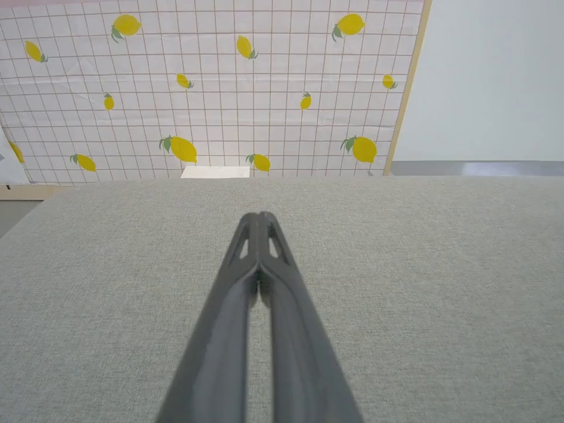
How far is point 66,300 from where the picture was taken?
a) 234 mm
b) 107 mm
a
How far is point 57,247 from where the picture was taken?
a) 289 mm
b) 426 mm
a
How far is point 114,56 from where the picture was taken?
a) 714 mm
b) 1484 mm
a
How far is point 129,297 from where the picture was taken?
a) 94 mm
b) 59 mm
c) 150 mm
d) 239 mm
d
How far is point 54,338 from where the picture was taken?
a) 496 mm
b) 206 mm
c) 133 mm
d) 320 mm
b
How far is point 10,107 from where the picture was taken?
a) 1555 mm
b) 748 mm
b
